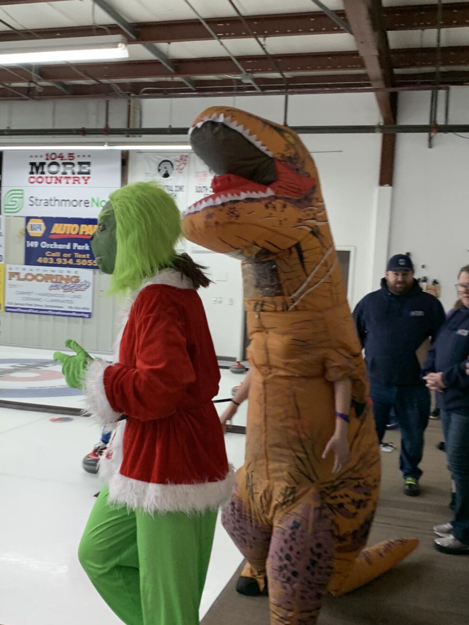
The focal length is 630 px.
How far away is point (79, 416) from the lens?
6.26 meters

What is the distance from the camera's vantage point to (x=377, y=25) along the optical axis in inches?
247

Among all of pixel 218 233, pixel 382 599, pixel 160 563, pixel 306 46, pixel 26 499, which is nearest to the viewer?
pixel 160 563

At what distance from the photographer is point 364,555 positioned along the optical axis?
9.13ft

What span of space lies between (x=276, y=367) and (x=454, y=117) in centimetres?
780

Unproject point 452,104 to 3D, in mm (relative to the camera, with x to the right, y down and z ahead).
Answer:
(3003, -2868, 8871)

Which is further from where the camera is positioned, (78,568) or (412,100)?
(412,100)

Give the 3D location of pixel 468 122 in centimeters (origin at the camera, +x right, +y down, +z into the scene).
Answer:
(321, -260, 882)

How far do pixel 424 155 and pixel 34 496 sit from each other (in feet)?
23.7

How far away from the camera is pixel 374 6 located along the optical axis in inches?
234

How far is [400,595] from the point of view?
8.82 feet

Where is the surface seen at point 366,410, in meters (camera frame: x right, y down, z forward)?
(0.49, 0.37, 2.35)

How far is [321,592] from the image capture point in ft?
7.12

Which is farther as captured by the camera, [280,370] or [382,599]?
[382,599]

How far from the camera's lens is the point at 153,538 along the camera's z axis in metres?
1.57

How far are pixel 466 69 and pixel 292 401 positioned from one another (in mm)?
7786

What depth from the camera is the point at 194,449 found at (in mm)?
1646

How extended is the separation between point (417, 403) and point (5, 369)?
6.76 m

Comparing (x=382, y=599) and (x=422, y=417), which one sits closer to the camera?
(x=382, y=599)

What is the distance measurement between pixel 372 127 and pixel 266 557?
7.54 m

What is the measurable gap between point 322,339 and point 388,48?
20.5ft

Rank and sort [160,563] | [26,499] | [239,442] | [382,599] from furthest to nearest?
[239,442], [26,499], [382,599], [160,563]

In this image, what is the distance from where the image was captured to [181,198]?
33.9 feet
